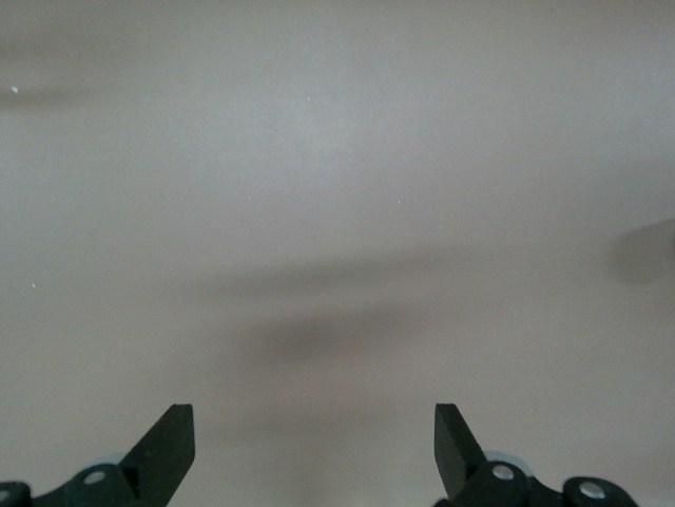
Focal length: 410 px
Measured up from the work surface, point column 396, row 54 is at 0 mm.
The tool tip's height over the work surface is 388 mm.
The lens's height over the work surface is 536 mm.
